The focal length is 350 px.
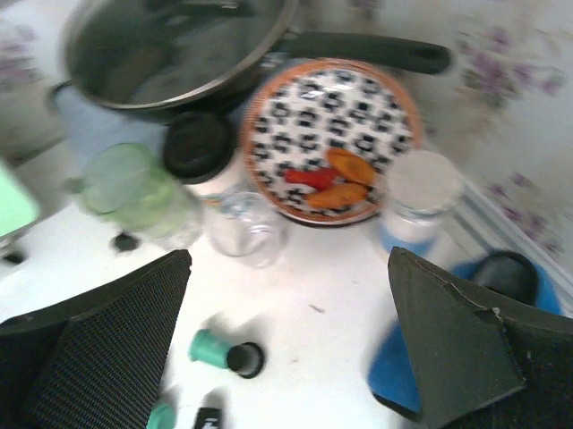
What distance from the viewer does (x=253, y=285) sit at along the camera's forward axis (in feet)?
1.354

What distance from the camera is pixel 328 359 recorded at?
0.364m

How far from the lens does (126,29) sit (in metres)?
0.455

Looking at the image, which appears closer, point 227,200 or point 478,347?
point 478,347

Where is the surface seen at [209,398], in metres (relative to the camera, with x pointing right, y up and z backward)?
(-0.084, -0.194, -0.371)

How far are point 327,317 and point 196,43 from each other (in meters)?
0.392

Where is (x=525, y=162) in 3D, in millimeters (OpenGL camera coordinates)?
(252, 58, -370)

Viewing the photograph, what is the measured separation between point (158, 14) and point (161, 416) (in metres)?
0.467

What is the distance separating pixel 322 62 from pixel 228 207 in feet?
0.677

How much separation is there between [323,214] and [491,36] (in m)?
0.238

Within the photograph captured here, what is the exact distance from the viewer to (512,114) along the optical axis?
35.6cm

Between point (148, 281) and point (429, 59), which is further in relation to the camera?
point (429, 59)

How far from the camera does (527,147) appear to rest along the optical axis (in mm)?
359

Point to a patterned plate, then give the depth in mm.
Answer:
(358, 107), 430 mm

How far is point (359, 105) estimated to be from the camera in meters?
0.430

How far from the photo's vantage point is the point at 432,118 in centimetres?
46.6

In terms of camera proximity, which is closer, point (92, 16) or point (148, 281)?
point (148, 281)

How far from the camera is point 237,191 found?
16.46 inches
